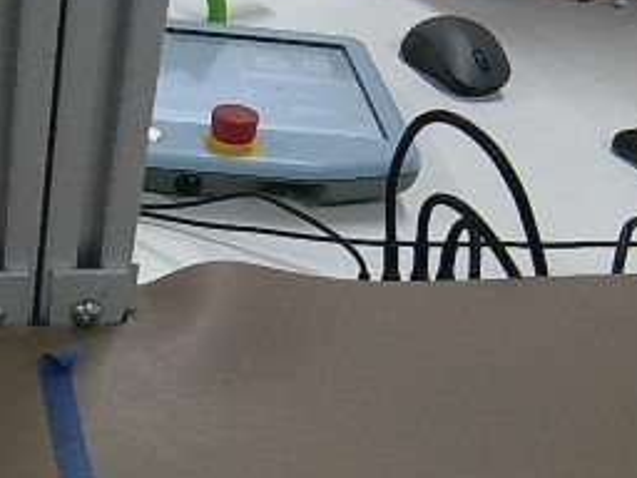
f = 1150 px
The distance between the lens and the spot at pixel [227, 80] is 80.6 centimetres.
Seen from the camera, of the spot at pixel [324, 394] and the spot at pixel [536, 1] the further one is the spot at pixel [536, 1].
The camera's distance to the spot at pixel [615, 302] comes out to 49.0 centimetres.
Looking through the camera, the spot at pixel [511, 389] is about 41.8 centimetres away.
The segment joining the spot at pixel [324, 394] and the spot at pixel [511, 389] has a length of 7.2 centimetres.
